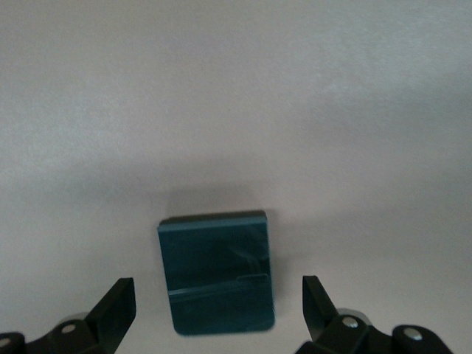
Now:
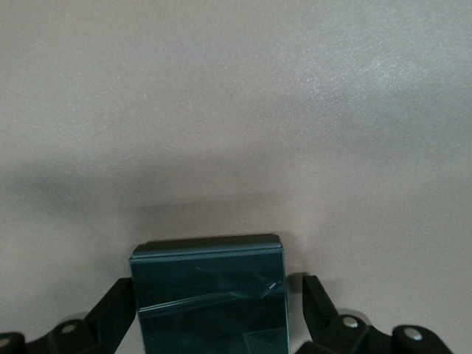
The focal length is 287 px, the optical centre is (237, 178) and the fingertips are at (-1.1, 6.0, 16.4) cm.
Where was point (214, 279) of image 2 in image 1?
[219, 244]
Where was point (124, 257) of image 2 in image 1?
[151, 229]
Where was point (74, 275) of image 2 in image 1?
[110, 246]
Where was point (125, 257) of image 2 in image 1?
[152, 229]
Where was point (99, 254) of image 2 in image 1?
[131, 227]
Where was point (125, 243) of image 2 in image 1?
[152, 219]
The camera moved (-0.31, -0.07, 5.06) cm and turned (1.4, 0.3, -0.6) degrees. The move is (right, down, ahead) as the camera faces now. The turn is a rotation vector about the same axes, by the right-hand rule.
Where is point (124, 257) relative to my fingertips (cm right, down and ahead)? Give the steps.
Match in image 1: (151, 229)
Lens distortion: small
Without the rotation = (151, 229) rotated by (-1.4, -0.3, 0.6) degrees = (148, 235)
Shift in x = 148 - 124 = 24 px
Pixels from centre = 148 - 237 = -89 px
Depth = (focal length * move right - pixels from centre * move ahead) / shift = (287 * (-0.31) - (-89) * 5.06) / 24 = (-88.97 - (-450.34)) / 24 = 361.37 / 24 = 15.1 cm
Right of the camera = (x - centre x) * depth / focal length = (124 - 237) * 15.1 / 287 = -5.9 cm
Down from the camera = (y - centre y) * depth / focal length = (257 - 178) * 15.1 / 287 = 4.2 cm
From the fingertips = (right, down, depth) - fingertips = (-5.9, 4.2, 15.1) - (-1.1, 6.0, 16.4) = (-4.8, -1.8, -1.3) cm
Is that point where the fingertips would close? no
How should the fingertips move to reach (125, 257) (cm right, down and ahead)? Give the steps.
Match in image 1: (152, 229)
Lens distortion: small
Without the rotation = (152, 229) rotated by (-1.4, -0.3, 0.6) degrees = (149, 235)
Shift in x = 149 - 125 = 24 px
Pixels from centre = 149 - 237 = -88 px
Depth = (focal length * move right - pixels from centre * move ahead) / shift = (287 * (-0.31) - (-88) * 5.06) / 24 = (-88.97 - (-445.28)) / 24 = 356.31 / 24 = 14.8 cm
Right of the camera = (x - centre x) * depth / focal length = (125 - 237) * 14.8 / 287 = -5.8 cm
Down from the camera = (y - centre y) * depth / focal length = (257 - 178) * 14.8 / 287 = 4.1 cm
From the fingertips = (right, down, depth) - fingertips = (-5.8, 4.1, 14.8) - (-1.1, 6.0, 16.4) = (-4.7, -1.9, -1.6) cm
Is that point where the fingertips would close? no
